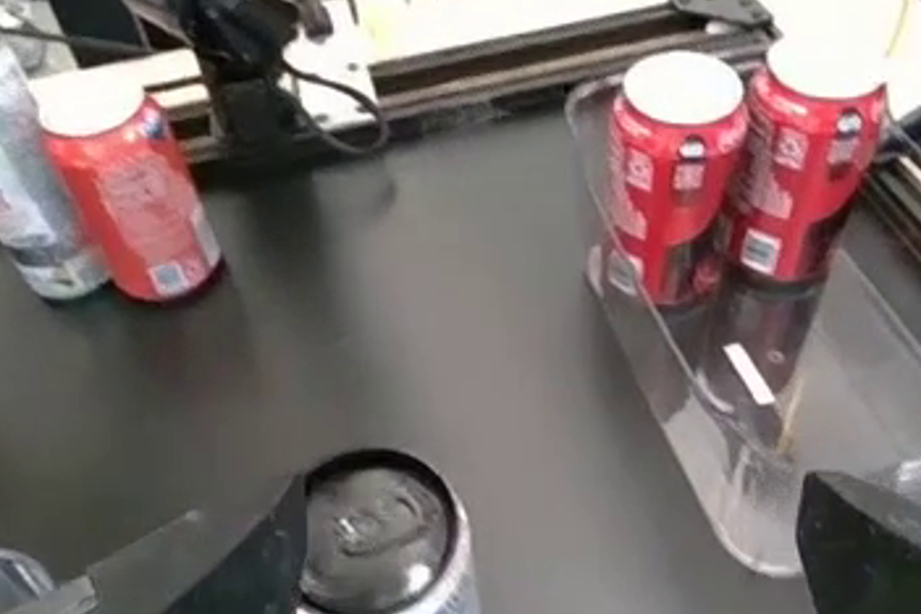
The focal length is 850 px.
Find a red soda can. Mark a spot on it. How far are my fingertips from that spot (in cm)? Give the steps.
Where the fingertips would meet: at (555, 510), depth ≈ 10.9 cm
Red soda can: at (111, 148), depth ≈ 43.5 cm
Ahead = object depth - fingertip depth = 43.5 - 10.9 = 32.6 cm
Right of the fingertips ≈ -19.6 cm
Down from the fingertips ≈ -13.0 cm
Total distance = √(ahead² + right² + down²) = √(32.6² + (-19.6)² + (-13.0)²) = 40.2 cm
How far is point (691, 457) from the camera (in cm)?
39.7
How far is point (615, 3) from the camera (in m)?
0.674
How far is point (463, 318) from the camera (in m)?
0.500
